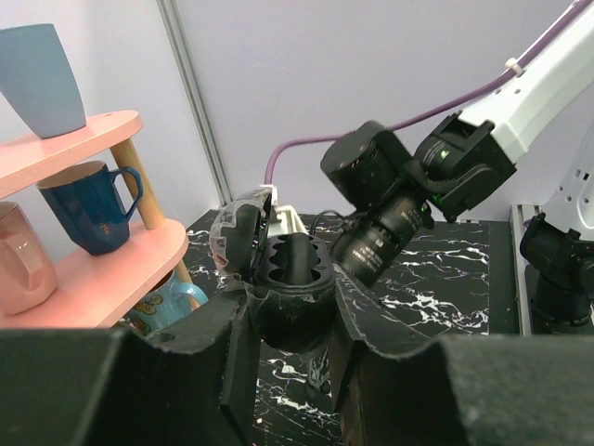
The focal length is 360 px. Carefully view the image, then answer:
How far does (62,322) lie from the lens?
15.04 inches

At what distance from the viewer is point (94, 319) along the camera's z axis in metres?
0.379

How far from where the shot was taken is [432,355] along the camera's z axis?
0.035 meters

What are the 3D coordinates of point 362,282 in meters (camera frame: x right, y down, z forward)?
(0.059, 0.052, 0.334)

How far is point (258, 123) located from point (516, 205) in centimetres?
61.6

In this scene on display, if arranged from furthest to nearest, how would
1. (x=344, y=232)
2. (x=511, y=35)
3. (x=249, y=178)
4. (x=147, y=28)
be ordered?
1. (x=249, y=178)
2. (x=147, y=28)
3. (x=511, y=35)
4. (x=344, y=232)

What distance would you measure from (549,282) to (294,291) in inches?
19.46

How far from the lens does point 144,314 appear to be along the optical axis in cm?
49.2

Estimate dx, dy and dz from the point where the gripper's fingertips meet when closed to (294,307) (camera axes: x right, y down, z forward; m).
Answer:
(0.001, 0.002, -0.053)

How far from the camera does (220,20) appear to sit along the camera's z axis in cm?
79.8

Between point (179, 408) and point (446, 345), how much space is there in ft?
0.099

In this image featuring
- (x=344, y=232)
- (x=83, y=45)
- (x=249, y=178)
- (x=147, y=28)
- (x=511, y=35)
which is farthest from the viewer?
(x=249, y=178)

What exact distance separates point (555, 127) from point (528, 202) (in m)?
0.159

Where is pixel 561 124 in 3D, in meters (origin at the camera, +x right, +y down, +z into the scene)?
(0.486, -0.187, 0.660)

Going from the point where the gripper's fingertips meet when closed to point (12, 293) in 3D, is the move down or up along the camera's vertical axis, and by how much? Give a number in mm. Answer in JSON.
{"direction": "down", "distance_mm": 53}

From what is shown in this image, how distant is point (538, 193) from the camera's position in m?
0.738

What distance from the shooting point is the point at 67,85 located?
393mm

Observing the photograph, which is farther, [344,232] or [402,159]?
[344,232]

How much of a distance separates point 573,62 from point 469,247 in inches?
16.47

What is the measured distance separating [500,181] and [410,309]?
0.960ft

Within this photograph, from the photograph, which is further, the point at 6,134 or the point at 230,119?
the point at 230,119

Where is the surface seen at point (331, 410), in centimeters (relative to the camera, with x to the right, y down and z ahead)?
(0.8, 4.2, 8.2)

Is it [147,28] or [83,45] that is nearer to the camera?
[83,45]

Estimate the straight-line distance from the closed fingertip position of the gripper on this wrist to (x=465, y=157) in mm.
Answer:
240

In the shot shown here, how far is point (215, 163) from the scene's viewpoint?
1.004m

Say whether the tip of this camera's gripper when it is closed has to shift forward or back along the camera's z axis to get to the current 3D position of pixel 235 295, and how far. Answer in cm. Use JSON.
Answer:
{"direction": "back", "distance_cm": 4.5}

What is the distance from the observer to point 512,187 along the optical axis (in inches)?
29.58
